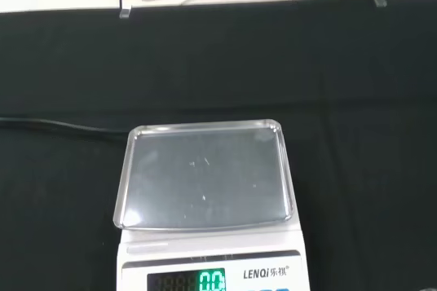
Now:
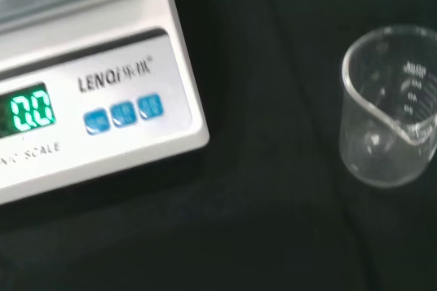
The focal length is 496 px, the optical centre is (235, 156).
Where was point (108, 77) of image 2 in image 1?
[261, 273]
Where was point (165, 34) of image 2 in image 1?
[298, 254]
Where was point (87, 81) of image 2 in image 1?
[249, 273]
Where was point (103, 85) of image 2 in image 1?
[257, 277]
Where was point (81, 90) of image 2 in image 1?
[244, 278]
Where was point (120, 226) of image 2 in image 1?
out of view
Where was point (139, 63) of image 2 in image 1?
[280, 268]
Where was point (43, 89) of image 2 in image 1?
[221, 271]
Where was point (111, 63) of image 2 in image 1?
[265, 265]
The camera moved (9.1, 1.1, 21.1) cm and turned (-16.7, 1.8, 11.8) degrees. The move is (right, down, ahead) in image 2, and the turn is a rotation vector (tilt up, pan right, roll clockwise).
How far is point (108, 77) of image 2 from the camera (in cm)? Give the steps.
Same point in image 1: (261, 273)
Lens distortion: small
Corrected for the turn = (261, 273) rotated by (16.7, -1.8, -11.8) degrees = (253, 121)
Disparity in x = 253 - 108 = 145 px
Pixels from centre = 253 - 235 = 18 px
Depth = (focal length * move right - pixels from centre * move ahead) / disparity = (496 * 9.1 - 18 * 21.1) / 145 = (4513.6 - 379.8) / 145 = 4133.8 / 145 = 28.5 cm
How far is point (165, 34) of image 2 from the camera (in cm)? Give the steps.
Same point in image 1: (298, 254)
Lens distortion: small
Corrected for the turn = (298, 254) rotated by (16.7, -1.8, -11.8) degrees = (285, 96)
Disparity in x = 285 - 165 = 120 px
Pixels from centre = 285 - 235 = 50 px
Depth = (focal length * move right - pixels from centre * move ahead) / disparity = (496 * 9.1 - 50 * 21.1) / 120 = (4513.6 - 1055) / 120 = 3458.6 / 120 = 28.8 cm
